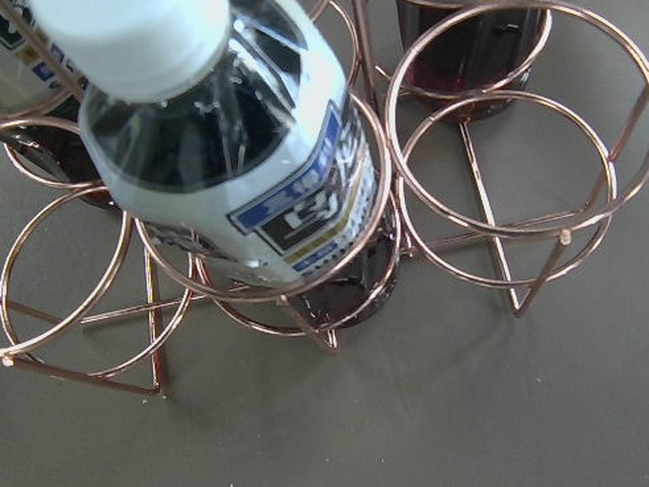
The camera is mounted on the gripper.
**Question:** Does pixel (497, 129) lie beyond 15 centimeters of the camera? Return a boolean.
**Answer:** True

**Question:** how far behind pixel (512, 77), depth-wise, is pixel (360, 84) (centimetres)?
**Answer:** 6.7

**Question:** Camera distance of pixel (378, 290) (centimetres)?
**Answer:** 24.5

**Question:** How far does pixel (19, 421) lie from the point of view of this shot (centimetres)?
**Answer:** 31.3

**Question:** camera to pixel (253, 314) distance pls
Use centimetres.
**Answer:** 31.1

**Question:** Using depth, how far is pixel (360, 84) from pixel (512, 77) (centimetres)?
**Answer:** 9.4

**Question:** what is distance of pixel (328, 204) to the camera
Use centimetres.
**Answer:** 15.6

**Question:** What is the direct line distance between pixel (253, 314) and pixel (328, 204) (centimetres)?
**Answer:** 16.6

